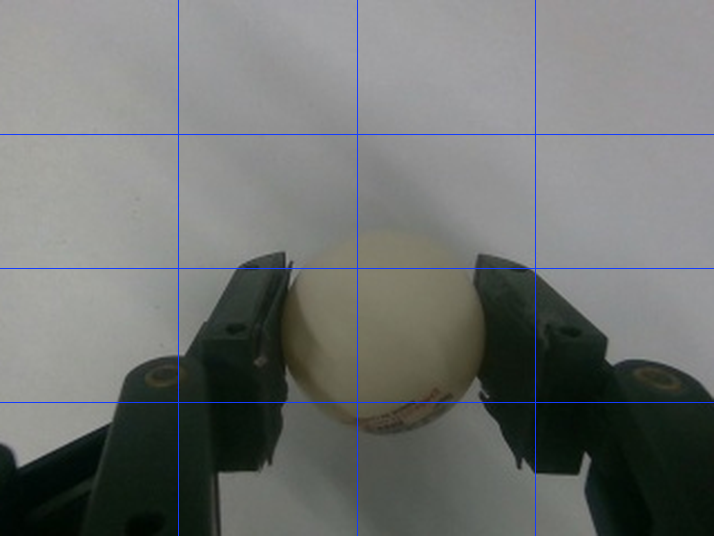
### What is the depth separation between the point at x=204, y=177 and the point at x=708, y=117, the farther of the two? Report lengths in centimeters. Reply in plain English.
Roughly 4.2 centimetres farther from the camera.

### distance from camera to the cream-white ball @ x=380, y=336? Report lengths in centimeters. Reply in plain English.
About 7.0 centimetres from the camera.

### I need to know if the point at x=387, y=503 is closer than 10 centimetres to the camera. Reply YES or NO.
NO

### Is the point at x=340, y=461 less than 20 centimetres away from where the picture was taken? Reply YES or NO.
YES

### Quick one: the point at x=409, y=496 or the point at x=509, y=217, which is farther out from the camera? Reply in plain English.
The point at x=509, y=217 is further.

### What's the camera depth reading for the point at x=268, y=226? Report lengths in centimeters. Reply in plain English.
14.7 centimetres or so.

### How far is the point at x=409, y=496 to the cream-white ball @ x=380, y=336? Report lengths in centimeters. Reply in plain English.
9.0 centimetres or so.

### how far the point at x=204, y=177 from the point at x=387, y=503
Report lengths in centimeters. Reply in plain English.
approx 11.0 centimetres

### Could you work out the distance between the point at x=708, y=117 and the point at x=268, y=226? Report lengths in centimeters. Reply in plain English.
Straight line: 16.9 centimetres.

